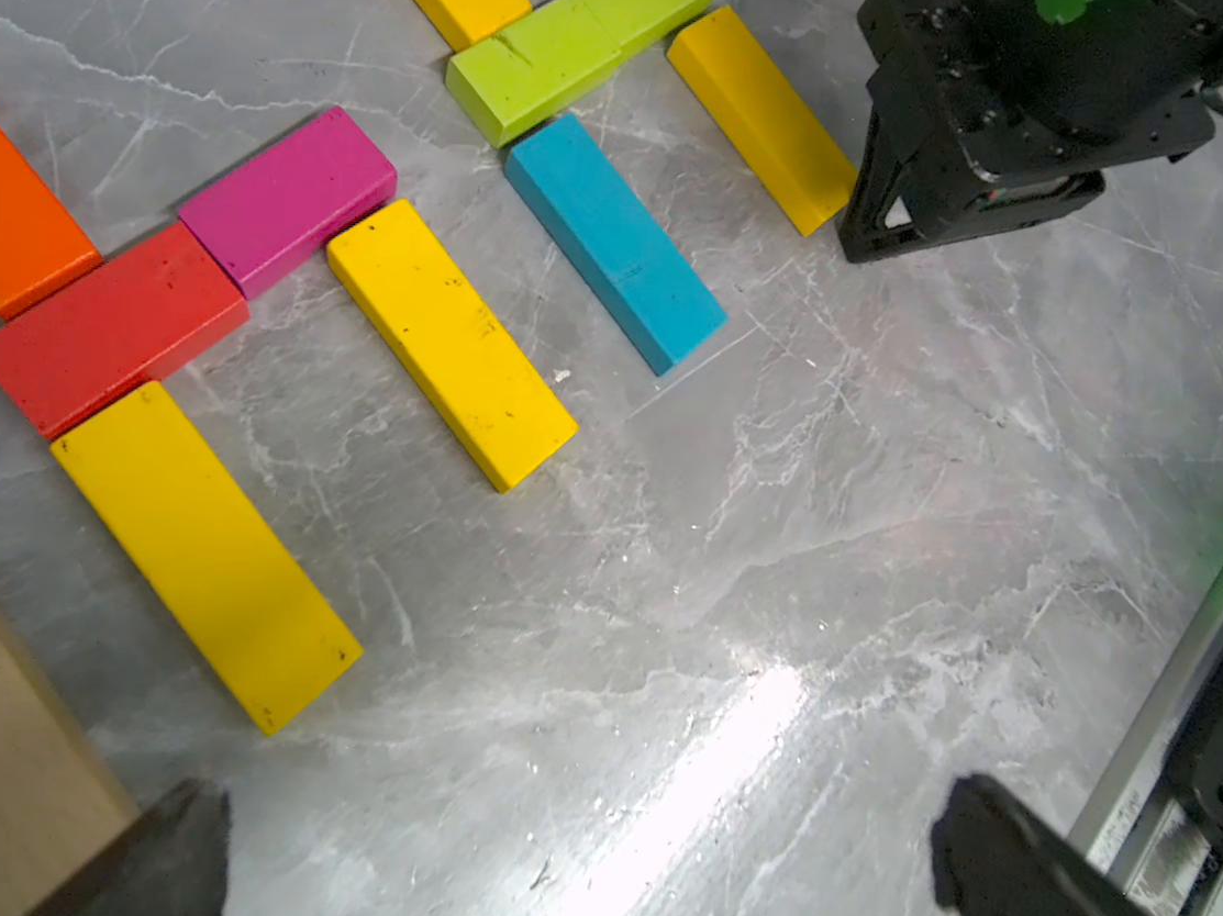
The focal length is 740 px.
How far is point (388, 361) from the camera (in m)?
0.235
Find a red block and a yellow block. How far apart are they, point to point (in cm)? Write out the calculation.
Red block: at (156, 305), depth ≈ 20.5 cm
Yellow block: at (170, 503), depth ≈ 19.4 cm
Difference across the image ≈ 5.1 cm
Depth difference = 20.5 - 19.4 = 1.1 cm
Distance = sqrt(difference across the image^2 + depth difference^2) = sqrt(5.1^2 + 1.1^2) = 5.2 cm
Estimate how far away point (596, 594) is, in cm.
23.5
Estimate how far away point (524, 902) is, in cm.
20.6
